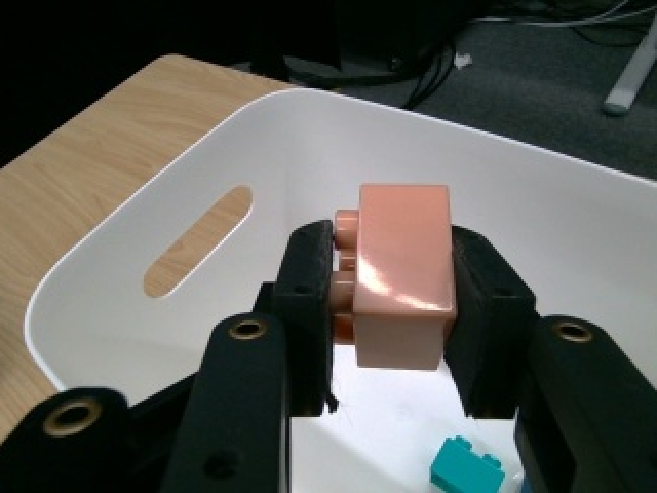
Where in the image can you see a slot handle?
(200,239)

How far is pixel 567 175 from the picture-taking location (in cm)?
18.3

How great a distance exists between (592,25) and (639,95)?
0.465 m

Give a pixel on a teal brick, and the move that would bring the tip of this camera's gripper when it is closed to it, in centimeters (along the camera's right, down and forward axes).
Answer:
[467, 467], offset (5.5, 10.4, 10.7)

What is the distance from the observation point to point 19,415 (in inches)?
12.79

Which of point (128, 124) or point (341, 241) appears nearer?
point (341, 241)

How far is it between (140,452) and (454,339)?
0.191 ft

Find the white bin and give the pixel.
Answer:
[592,194]

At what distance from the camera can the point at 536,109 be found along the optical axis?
145.0 centimetres

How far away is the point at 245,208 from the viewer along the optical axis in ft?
1.352

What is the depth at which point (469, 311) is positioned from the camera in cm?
8.1

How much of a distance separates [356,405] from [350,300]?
206 millimetres

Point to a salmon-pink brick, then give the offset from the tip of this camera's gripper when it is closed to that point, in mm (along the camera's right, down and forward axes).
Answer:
(405, 276), offset (2, 0, -20)

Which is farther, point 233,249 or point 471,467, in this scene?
point 233,249

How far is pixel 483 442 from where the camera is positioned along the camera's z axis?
0.253 meters

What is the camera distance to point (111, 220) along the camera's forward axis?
209mm

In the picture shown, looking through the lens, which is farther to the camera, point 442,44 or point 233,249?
point 442,44

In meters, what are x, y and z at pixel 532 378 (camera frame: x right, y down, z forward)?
(0.034, 0.022, 0.072)

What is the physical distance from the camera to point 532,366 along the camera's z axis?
7.0 centimetres

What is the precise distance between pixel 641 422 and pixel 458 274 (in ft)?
0.138

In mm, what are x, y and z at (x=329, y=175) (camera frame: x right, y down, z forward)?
(1, -45, 282)
